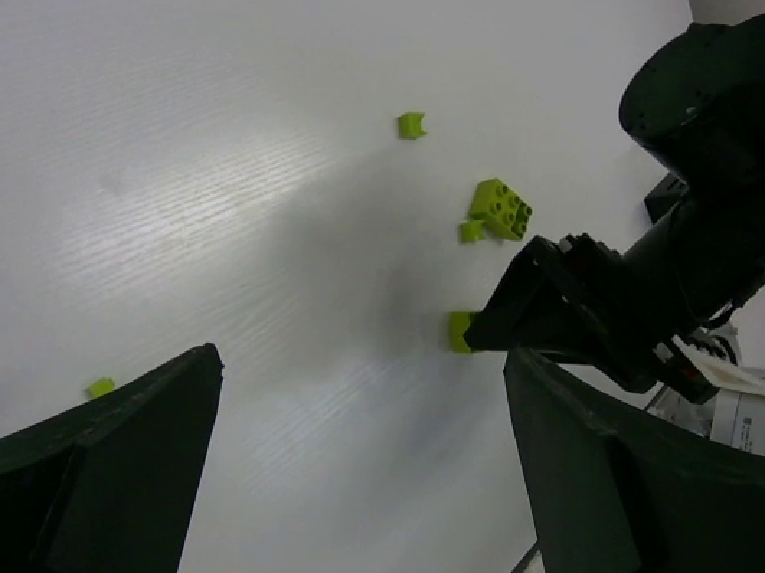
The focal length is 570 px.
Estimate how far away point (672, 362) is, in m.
0.274
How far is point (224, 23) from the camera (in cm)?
33.8
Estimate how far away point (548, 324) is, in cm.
31.4
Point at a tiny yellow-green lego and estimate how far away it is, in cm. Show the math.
Position in the image: (497, 203)
Edge pixels: (475, 191), (526, 228)
Size in pixels = √((526 − 475)² + (228 − 191)²) = 63 px
Real size ≈ 5.2 cm
Depth = focal length × real size ÷ size in pixels = 570 × 5.2 ÷ 63 = 47.0 cm
